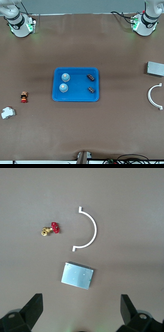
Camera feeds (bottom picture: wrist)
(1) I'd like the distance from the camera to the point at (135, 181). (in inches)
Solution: Roughly 21.5 inches
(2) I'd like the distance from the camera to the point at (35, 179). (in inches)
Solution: Roughly 23.2 inches
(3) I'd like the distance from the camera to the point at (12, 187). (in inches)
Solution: Roughly 23.9 inches
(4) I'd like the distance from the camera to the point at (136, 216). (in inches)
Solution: Roughly 22.4 inches
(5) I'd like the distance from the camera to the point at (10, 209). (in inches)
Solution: Roughly 24.6 inches
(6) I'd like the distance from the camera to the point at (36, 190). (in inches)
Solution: Roughly 23.5 inches
